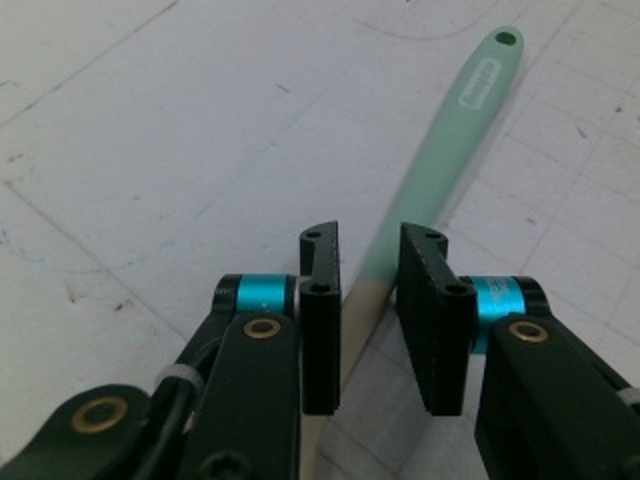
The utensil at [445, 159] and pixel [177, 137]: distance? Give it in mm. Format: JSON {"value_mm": 84}
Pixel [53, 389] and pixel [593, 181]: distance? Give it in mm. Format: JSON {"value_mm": 156}
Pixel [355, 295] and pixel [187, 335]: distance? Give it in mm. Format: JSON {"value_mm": 44}
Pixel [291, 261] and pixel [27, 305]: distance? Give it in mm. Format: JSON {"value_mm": 70}
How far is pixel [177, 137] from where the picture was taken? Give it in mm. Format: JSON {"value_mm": 139}
